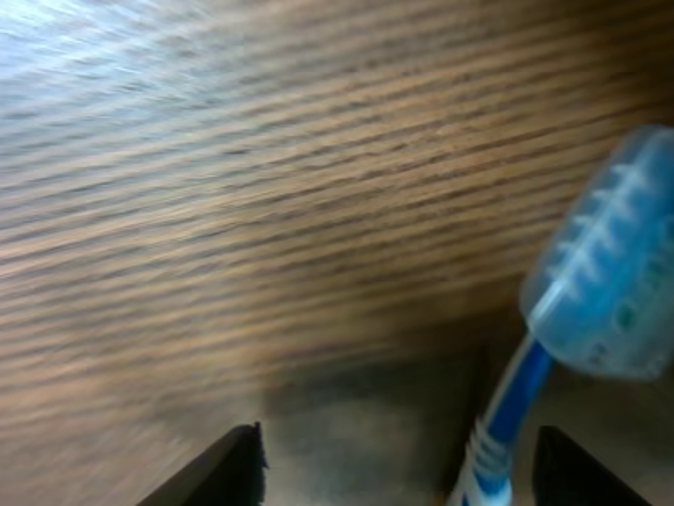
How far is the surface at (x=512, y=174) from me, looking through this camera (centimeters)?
8.2 centimeters.

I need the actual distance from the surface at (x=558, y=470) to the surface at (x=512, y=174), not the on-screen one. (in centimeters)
4.6 centimeters.

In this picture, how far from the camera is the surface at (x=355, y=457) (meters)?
0.111 meters.

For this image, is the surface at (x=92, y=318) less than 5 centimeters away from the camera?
No.

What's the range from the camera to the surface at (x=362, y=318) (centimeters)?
9.5 centimeters.

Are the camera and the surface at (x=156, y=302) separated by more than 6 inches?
No.

